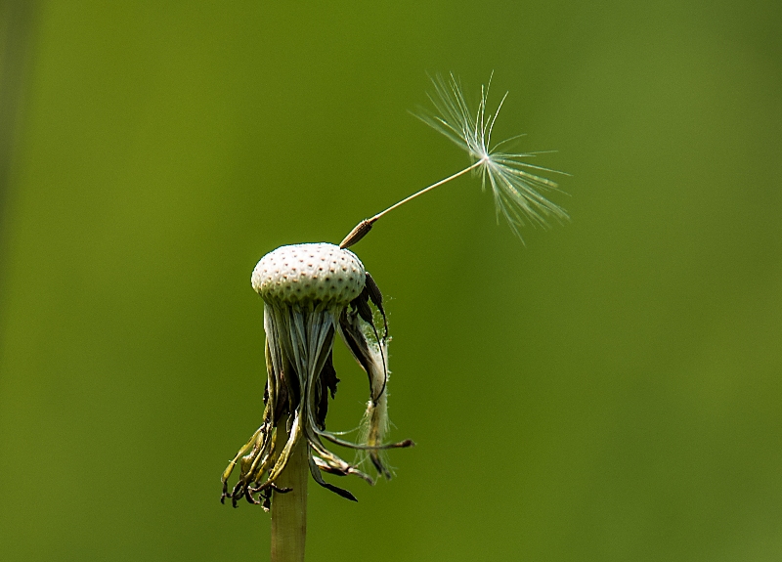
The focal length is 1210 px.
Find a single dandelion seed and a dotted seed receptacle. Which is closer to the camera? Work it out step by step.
Single dandelion seed: at (486, 162), depth ~ 9.2 cm
Dotted seed receptacle: at (309, 274), depth ~ 7.0 cm
Depths: 7.0 < 9.2
Answer: dotted seed receptacle
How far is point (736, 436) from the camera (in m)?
0.125
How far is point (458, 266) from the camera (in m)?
0.124
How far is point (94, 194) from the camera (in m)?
0.122
